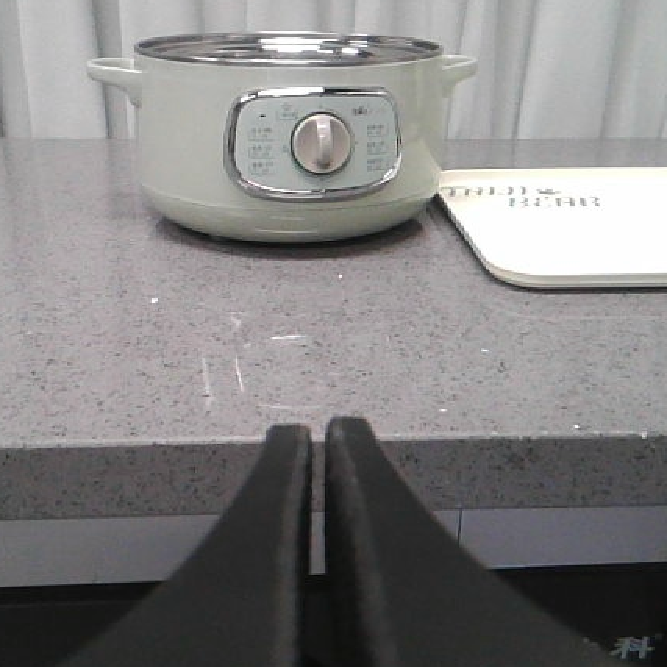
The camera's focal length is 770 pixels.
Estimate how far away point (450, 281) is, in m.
0.511
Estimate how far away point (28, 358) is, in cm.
41.1
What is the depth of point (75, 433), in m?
0.348
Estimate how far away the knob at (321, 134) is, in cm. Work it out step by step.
True span ≈ 3.9 cm
Opposite edges: (321, 113), (321, 174)
Span in the image = 174 - 113 = 61 px
Depth = focal length × true span / span in the image = 770 × 3.9 / 61 = 49.2 cm
